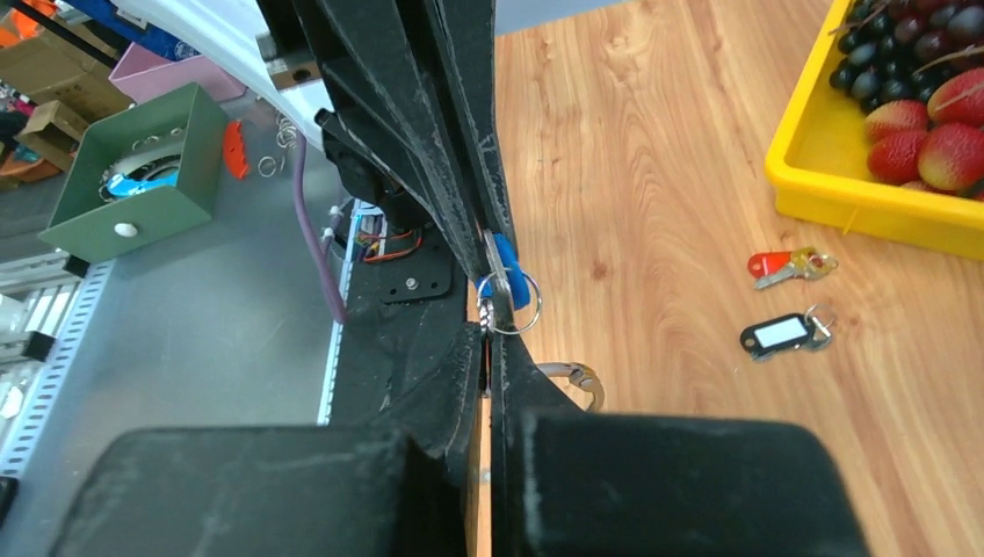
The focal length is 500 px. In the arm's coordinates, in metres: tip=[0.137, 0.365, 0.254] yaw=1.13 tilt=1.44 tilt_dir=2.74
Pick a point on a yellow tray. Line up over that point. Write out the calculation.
Yellow tray: at (829, 192)
Going straight down, the gripper lands at: (572, 475)
Gap right in the image ≈ 0.191 m
Gap up in the image ≈ 0.154 m
Image right, in the arm's axes = (cos(yaw), sin(yaw)) = (cos(1.13), sin(1.13)) = (0.427, 0.904)
Image up, in the arm's axes = (-sin(yaw), cos(yaw)) = (-0.904, 0.427)
Move = gap right × image right + gap up × image up = 0.191 × (0.427, 0.904) + 0.154 × (-0.904, 0.427) = (-0.058, 0.238) m
Target = tip + move = (0.137, 0.365) + (-0.058, 0.238) = (0.079, 0.603) m
Distance to move = √((-0.058)² + 0.238²) = 0.245 m
Lined up to begin with (within 0.02 m)? 0.245 ≥ 0.02, so no
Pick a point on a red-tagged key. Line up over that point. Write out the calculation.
Red-tagged key: at (764, 261)
Going straight down, the gripper lands at: (572, 475)
Gap right in the image ≈ 0.157 m
Gap up in the image ≈ 0.143 m
Image right, in the arm's axes = (cos(yaw), sin(yaw)) = (cos(1.13), sin(1.13)) = (0.427, 0.904)
Image up, in the arm's axes = (-sin(yaw), cos(yaw)) = (-0.904, 0.427)
Move = gap right × image right + gap up × image up = 0.157 × (0.427, 0.904) + 0.143 × (-0.904, 0.427) = (-0.062, 0.203) m
Target = tip + move = (0.137, 0.365) + (-0.062, 0.203) = (0.075, 0.568) m
Distance to move = √((-0.062)² + 0.203²) = 0.212 m
Lined up to begin with (within 0.02 m)? 0.212 ≥ 0.02, so no
